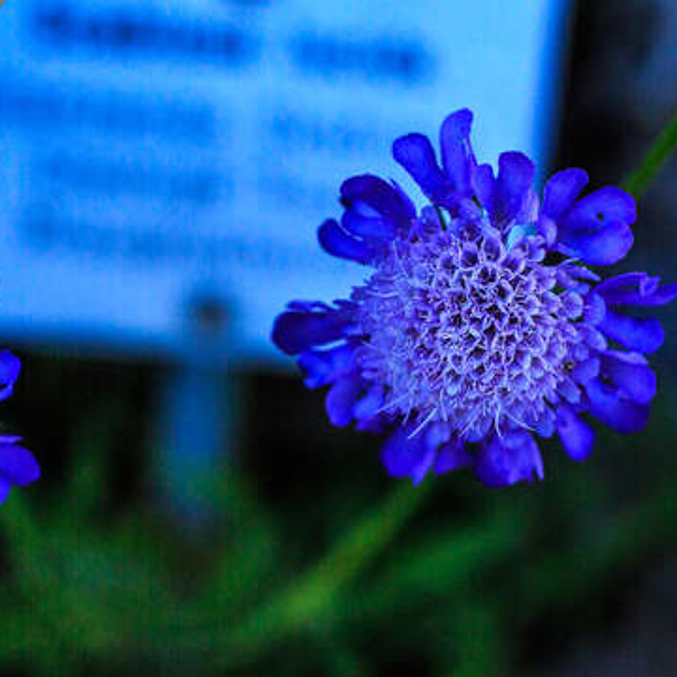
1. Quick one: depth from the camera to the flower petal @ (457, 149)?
approx. 7.8 in
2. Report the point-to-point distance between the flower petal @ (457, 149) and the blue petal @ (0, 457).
approx. 2.8 in
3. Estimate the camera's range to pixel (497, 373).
approx. 8.0 in
